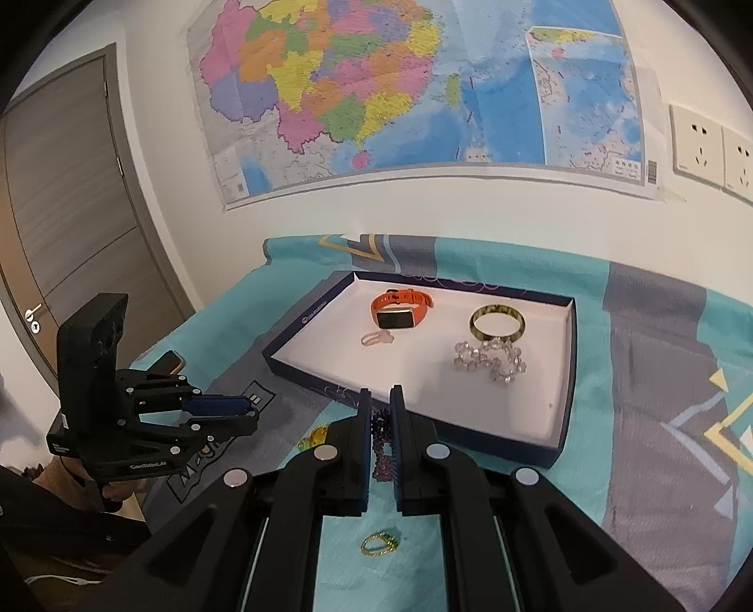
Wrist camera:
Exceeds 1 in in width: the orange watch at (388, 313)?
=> Yes.
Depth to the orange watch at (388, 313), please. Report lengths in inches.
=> About 12.6 in.
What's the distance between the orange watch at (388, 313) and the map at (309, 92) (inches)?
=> Best guess: 15.9 in.
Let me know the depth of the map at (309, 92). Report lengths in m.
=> Somewhere near 0.360 m.
